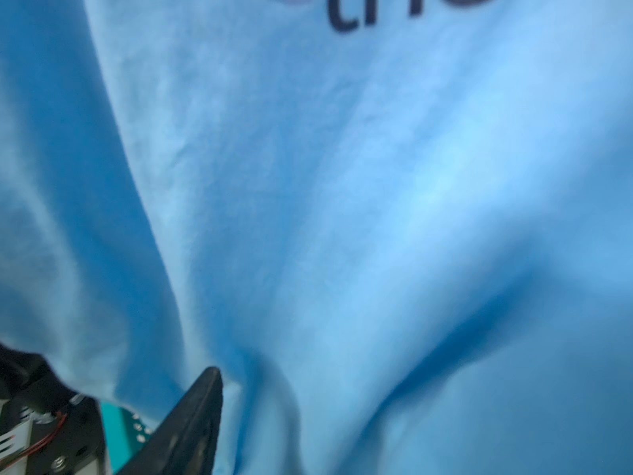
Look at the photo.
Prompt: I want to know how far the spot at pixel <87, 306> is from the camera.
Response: 8.0 centimetres

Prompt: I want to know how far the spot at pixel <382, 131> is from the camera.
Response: 6.1 centimetres

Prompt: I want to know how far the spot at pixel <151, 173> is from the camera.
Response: 6.4 centimetres

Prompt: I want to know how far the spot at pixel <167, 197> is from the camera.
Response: 6.6 centimetres

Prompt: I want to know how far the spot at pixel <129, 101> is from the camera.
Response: 5.7 centimetres

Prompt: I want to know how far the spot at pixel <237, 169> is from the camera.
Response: 6.3 centimetres

